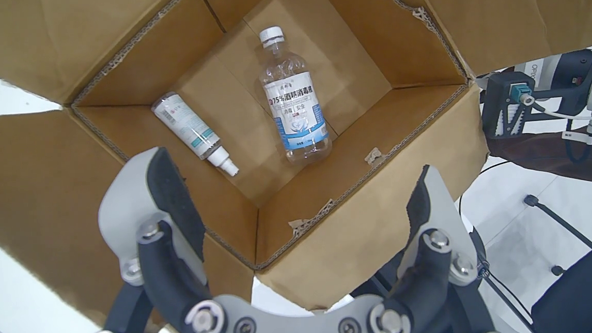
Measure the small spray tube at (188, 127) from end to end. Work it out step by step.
Actual span ≈ 14.1 cm
Edges: (160, 98), (234, 176)
Span in the image = √((234 − 160)² + (176 − 98)²) = 108 px
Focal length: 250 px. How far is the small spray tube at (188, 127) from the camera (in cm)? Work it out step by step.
Depth = focal length × actual span / span in the image = 250 × 14.1 / 108 = 32.6 cm
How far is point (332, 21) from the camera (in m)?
0.357
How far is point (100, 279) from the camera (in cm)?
12.7
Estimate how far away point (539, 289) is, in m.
1.418
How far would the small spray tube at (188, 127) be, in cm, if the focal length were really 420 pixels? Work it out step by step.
Depth = focal length × actual span / span in the image = 420 × 14.1 / 108 = 54.8 cm
